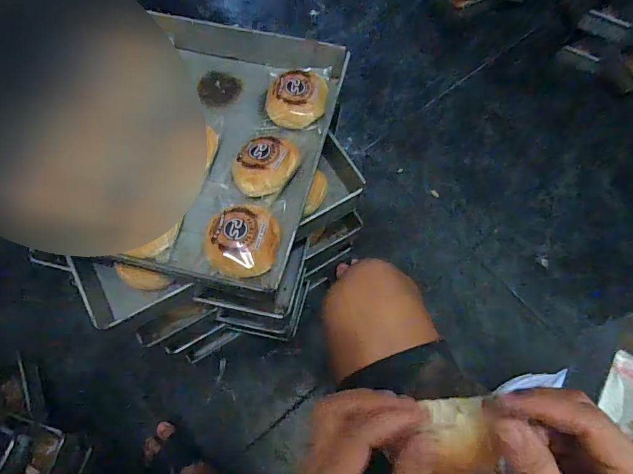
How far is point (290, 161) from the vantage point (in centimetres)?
57.1

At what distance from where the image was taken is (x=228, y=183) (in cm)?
56.7

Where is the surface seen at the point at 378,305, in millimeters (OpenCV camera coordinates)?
(65, 71, 422)

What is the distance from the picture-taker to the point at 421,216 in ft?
3.607

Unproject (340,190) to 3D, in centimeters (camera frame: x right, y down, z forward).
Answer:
(4.0, -7.6, 66.8)

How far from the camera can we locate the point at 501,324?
966 mm

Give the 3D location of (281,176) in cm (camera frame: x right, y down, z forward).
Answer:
(-4.8, -8.3, 56.1)

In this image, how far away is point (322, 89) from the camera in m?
0.629

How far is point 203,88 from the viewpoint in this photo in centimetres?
66.1

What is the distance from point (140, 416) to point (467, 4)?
149.8 centimetres

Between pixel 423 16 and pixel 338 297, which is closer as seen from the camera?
pixel 338 297

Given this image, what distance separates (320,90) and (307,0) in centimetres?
90.3

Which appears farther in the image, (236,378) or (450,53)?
(450,53)

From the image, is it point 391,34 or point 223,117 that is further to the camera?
point 391,34

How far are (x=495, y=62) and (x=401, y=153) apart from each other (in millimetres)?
449

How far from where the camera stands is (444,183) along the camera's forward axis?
42.47 inches

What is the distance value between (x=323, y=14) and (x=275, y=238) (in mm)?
1106

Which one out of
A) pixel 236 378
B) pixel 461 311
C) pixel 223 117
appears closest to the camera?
pixel 223 117

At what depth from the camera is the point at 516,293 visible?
98.6 cm

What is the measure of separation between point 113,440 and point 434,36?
1.462 meters

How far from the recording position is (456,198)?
1.063m

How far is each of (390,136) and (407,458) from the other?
105.6 cm

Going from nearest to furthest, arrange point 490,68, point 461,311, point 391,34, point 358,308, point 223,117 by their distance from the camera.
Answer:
point 358,308
point 223,117
point 461,311
point 490,68
point 391,34
